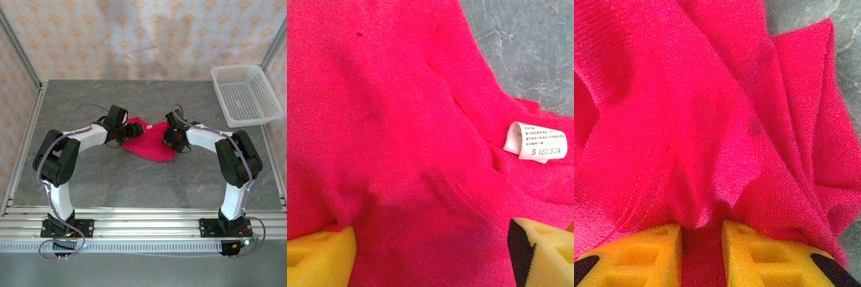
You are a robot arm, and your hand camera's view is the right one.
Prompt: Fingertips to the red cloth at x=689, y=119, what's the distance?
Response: approximately 4.5cm

